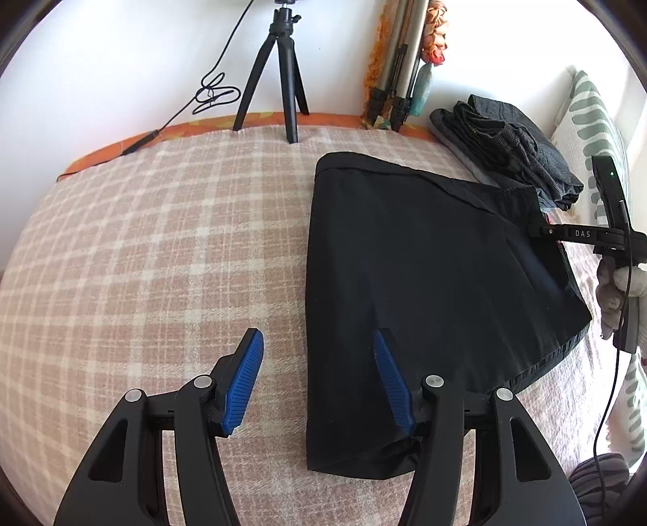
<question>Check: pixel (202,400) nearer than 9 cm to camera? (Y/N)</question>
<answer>Y.</answer>
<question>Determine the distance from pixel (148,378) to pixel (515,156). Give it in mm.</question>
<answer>About 485 mm.</answer>
